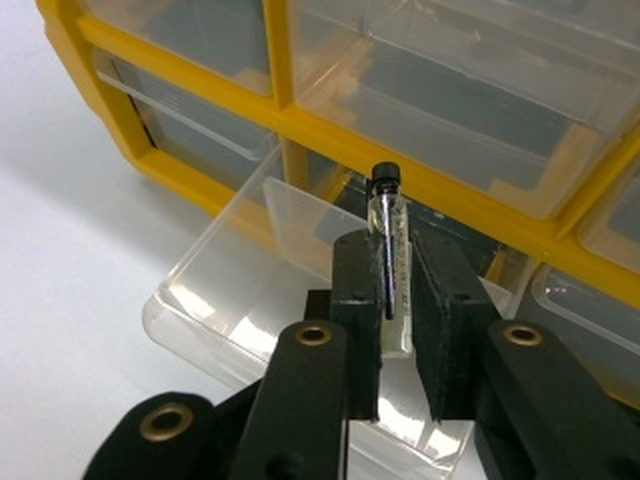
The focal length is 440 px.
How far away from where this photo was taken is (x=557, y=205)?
0.141 m

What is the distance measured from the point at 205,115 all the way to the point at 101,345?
146mm

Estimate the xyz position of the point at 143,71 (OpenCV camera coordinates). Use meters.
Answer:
(-0.085, -0.082, 0.217)

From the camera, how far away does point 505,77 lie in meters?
0.120

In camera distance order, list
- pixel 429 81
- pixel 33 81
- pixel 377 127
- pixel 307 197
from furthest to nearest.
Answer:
pixel 33 81
pixel 307 197
pixel 377 127
pixel 429 81

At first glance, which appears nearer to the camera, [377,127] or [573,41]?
[573,41]

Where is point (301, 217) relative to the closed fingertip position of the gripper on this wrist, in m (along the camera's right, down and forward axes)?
(-0.026, -0.017, 0.093)

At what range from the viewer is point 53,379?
0.248 m

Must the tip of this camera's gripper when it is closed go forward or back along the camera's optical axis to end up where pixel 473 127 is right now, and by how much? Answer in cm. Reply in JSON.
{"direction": "forward", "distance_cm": 2.8}

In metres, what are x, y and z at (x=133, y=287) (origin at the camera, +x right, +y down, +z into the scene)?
(-0.114, 0.029, 0.275)

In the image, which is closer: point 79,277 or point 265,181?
point 265,181

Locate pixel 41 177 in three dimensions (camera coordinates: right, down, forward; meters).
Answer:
(-0.197, -0.045, 0.323)

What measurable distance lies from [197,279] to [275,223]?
0.184 feet

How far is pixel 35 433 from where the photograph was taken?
9.19 inches

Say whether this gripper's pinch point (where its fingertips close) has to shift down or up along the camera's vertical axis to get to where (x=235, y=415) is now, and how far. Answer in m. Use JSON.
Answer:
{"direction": "down", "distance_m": 0.017}

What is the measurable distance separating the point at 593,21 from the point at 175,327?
0.150m

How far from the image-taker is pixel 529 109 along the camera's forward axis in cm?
12.3

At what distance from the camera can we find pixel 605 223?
5.25 inches

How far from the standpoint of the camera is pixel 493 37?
11.3 cm

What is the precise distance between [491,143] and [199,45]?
0.422 ft

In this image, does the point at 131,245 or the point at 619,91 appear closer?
the point at 619,91

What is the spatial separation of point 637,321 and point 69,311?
290 mm

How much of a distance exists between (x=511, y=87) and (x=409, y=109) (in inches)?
1.49

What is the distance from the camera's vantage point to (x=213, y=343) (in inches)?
5.90

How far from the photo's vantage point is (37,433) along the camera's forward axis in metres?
0.233

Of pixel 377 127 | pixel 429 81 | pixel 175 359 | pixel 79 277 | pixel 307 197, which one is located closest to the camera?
pixel 429 81

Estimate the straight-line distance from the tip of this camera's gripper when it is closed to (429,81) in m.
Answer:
0.066
